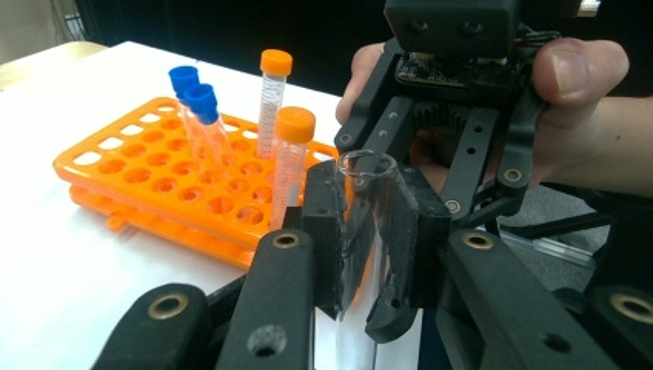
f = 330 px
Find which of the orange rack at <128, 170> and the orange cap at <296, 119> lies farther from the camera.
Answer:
The orange rack
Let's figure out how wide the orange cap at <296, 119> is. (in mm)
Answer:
19 millimetres
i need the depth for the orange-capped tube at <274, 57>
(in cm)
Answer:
22 centimetres
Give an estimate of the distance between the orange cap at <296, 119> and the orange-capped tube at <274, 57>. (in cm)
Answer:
8 centimetres
